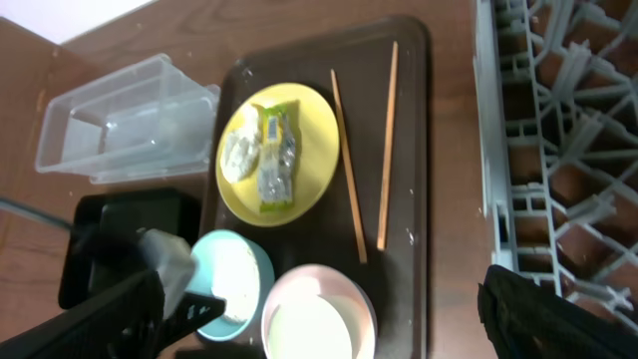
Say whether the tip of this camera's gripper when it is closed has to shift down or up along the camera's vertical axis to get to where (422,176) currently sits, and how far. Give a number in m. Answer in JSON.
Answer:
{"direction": "up", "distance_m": 0.037}

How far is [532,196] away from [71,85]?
0.95 meters

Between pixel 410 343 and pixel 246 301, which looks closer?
pixel 410 343

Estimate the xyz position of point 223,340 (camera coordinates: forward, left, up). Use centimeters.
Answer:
(40.0, 11.5, -20.2)

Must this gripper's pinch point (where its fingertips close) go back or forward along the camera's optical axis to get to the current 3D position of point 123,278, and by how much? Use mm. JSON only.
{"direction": "forward", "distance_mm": 100}

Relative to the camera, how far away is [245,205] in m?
0.43

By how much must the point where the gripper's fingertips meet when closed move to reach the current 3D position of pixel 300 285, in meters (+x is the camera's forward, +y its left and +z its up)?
(0.235, 0.016, -0.075)

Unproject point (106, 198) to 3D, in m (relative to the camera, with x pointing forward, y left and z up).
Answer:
(0.570, 0.373, -0.037)

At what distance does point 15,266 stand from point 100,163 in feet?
1.52

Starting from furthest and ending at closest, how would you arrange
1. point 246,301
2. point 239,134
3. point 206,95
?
point 206,95 > point 239,134 > point 246,301

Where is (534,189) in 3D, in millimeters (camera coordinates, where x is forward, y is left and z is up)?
(272, -185, -10)

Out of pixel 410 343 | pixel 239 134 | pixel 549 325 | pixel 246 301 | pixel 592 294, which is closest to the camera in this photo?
pixel 549 325

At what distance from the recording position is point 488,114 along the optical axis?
225mm

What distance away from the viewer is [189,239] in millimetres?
447

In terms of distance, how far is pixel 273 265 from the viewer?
389 millimetres

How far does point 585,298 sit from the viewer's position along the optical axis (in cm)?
24.8

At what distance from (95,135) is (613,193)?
29.85 inches

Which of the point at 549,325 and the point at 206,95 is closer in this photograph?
the point at 549,325

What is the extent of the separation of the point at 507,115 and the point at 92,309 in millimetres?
337

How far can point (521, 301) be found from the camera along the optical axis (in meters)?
0.08

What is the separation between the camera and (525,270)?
0.885 ft

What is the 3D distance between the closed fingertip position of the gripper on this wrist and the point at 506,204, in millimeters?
169

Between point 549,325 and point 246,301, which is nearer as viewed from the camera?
point 549,325

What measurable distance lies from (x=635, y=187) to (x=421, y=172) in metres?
0.16

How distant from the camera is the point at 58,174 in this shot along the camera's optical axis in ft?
2.30

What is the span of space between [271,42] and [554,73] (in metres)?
0.36

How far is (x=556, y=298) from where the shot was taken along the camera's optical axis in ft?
0.23
